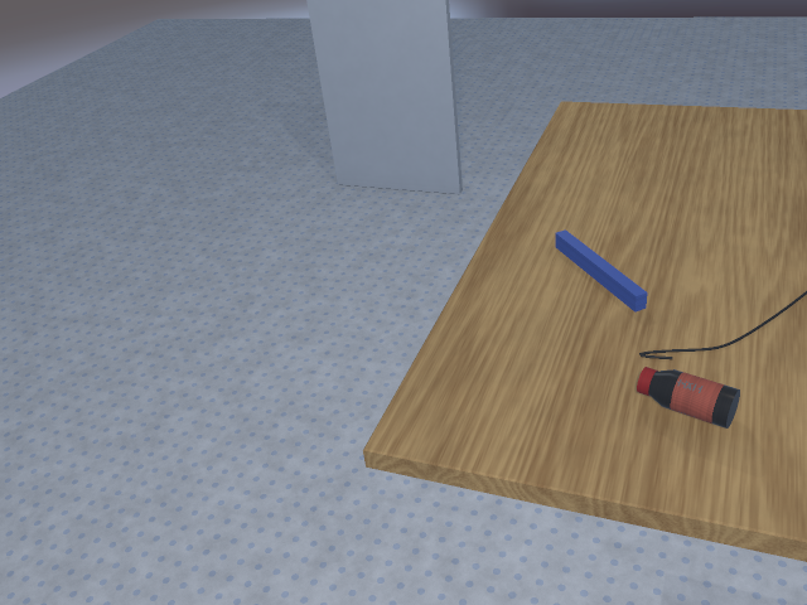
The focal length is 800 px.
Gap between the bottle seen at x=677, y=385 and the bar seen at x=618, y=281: 14.5 centimetres
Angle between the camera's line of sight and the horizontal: 34 degrees
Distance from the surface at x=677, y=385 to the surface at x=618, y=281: 22.7 centimetres
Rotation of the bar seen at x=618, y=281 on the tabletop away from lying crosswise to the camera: 67 degrees
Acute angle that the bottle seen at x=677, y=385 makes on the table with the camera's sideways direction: 36 degrees
